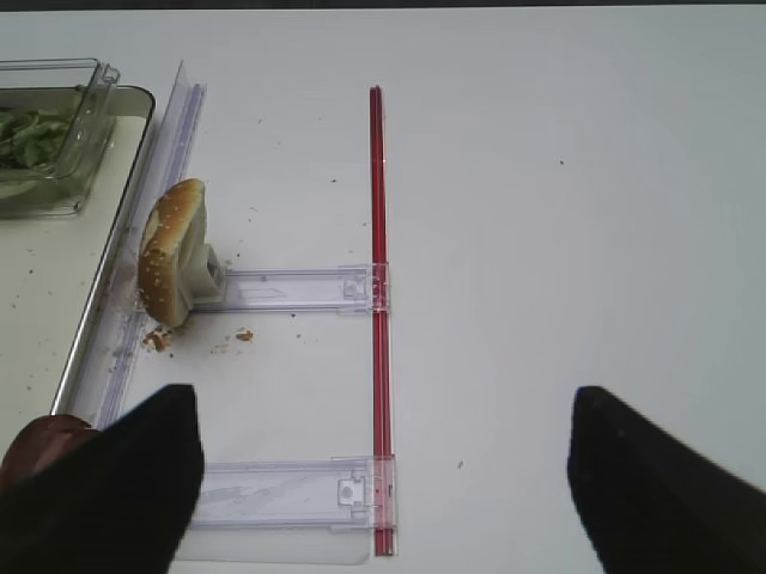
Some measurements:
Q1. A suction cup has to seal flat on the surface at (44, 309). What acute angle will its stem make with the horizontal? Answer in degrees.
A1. 89°

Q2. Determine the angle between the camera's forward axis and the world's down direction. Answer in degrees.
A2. 35°

